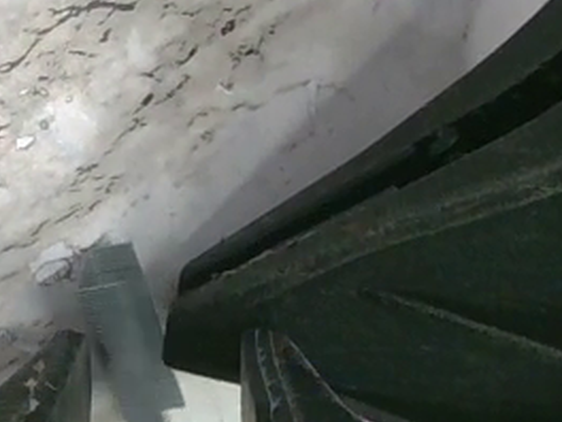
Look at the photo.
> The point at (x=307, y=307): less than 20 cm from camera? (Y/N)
Y
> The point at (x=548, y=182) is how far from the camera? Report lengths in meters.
about 0.125 m
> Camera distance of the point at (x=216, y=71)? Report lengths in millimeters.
about 159 mm
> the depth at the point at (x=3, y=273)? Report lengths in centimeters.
about 14.2 cm
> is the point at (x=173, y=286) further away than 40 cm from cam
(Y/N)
N
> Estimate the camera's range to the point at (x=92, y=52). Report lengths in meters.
about 0.142 m
